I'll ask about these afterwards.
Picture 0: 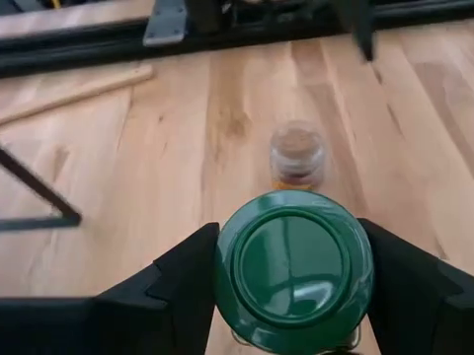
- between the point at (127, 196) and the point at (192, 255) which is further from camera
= point at (127, 196)
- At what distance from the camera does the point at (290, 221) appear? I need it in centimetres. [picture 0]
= 8.6
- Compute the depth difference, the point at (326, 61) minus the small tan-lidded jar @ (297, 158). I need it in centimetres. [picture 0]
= 14.3
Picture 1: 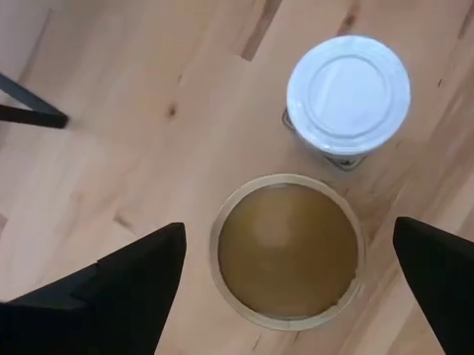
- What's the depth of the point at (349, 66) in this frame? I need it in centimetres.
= 11.9
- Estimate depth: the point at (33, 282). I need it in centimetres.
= 28.2
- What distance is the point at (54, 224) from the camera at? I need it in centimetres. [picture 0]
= 28.2
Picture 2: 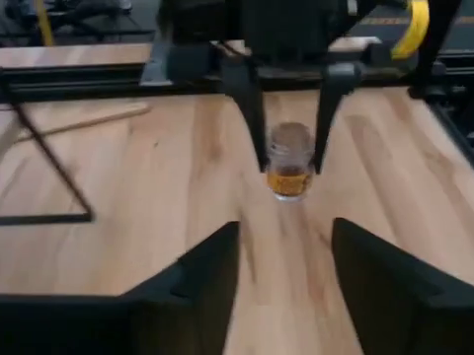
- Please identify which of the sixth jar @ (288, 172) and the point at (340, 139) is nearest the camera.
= sixth jar @ (288, 172)
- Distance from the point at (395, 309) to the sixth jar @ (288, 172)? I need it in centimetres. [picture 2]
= 20.0
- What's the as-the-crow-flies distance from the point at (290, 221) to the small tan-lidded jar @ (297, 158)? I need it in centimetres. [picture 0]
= 13.5
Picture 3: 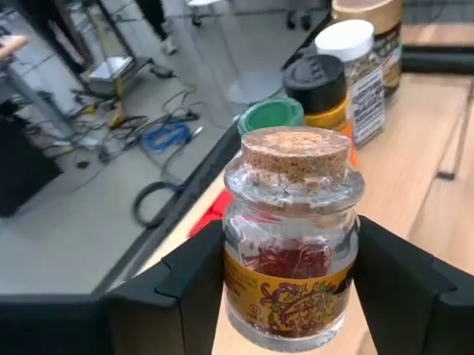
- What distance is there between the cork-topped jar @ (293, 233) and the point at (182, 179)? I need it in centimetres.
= 177.1
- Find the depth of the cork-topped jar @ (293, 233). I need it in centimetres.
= 7.7
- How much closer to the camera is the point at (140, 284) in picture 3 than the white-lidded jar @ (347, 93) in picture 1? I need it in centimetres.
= 5.3
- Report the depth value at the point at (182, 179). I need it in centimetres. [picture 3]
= 181.9
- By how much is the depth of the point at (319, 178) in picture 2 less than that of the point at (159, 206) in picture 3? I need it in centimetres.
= 134.2
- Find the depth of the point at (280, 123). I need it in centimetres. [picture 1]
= 23.1
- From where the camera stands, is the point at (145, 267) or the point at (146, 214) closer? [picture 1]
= point at (145, 267)
